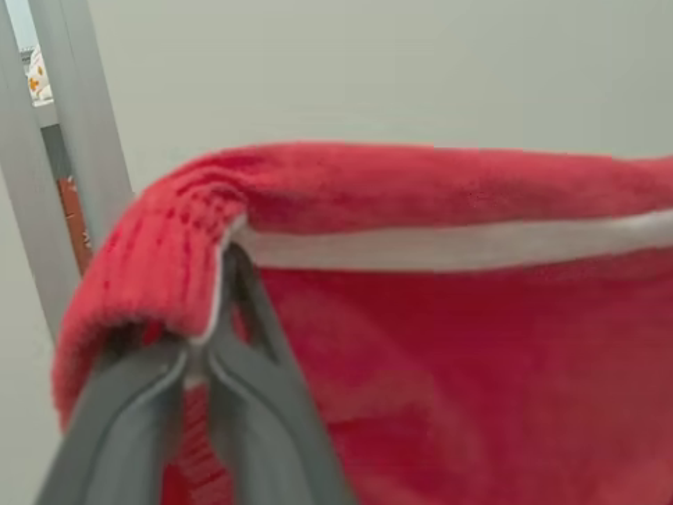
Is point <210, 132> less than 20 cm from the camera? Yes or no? no
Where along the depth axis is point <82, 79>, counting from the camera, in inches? 16.0 in
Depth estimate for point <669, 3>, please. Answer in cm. 76.7 cm
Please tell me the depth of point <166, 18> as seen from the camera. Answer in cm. 43.9 cm
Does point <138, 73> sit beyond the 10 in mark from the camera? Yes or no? yes
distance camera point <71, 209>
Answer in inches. 16.7 in
